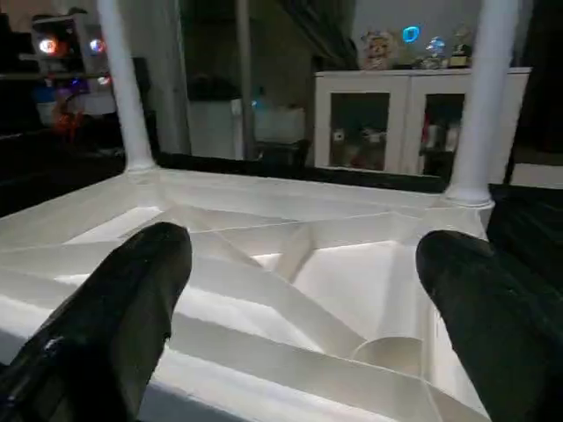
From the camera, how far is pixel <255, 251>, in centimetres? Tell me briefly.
From where the picture was taken, pixel <255, 251> is about 36.3 cm away.
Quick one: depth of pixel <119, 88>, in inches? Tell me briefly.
The distance from the camera to pixel <119, 88> is 21.0 in.
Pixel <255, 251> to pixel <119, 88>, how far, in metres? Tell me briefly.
The vector from pixel <255, 251> to pixel <119, 88> has a length of 0.362 m.
